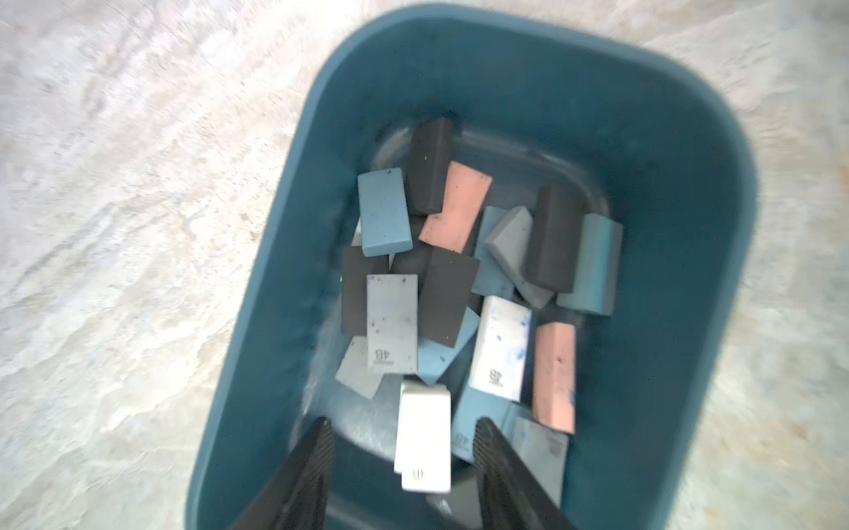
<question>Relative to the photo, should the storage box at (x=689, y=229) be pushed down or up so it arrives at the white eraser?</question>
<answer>down</answer>
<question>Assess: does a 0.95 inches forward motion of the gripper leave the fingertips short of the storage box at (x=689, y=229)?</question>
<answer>Yes.</answer>
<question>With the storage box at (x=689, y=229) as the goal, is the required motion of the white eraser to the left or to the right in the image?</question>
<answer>right</answer>
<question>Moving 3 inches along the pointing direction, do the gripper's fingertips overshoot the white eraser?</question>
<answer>Yes.</answer>
